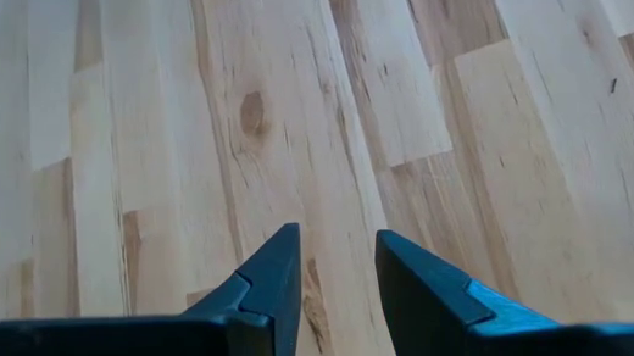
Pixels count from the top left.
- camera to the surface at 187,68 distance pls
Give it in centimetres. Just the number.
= 27.7
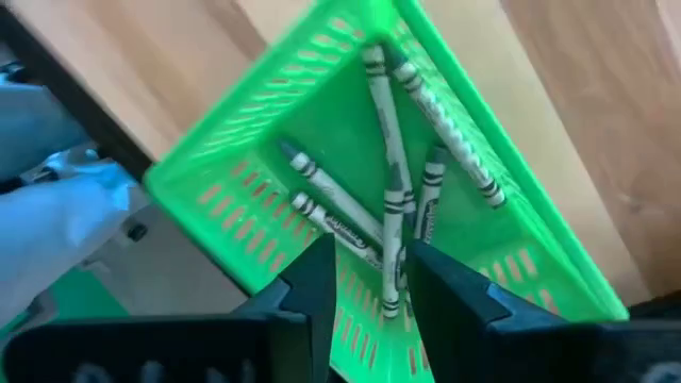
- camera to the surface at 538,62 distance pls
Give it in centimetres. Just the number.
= 14.1
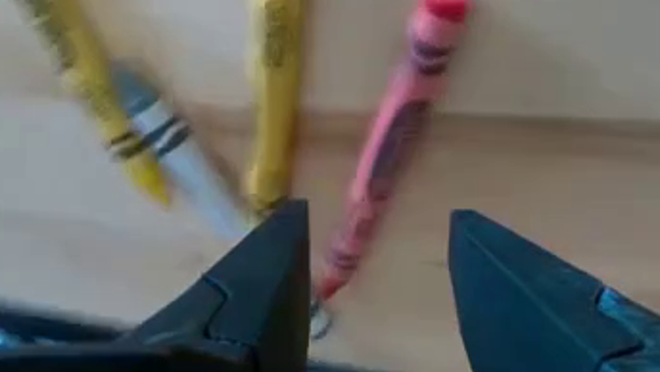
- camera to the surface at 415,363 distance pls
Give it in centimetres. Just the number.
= 18.3
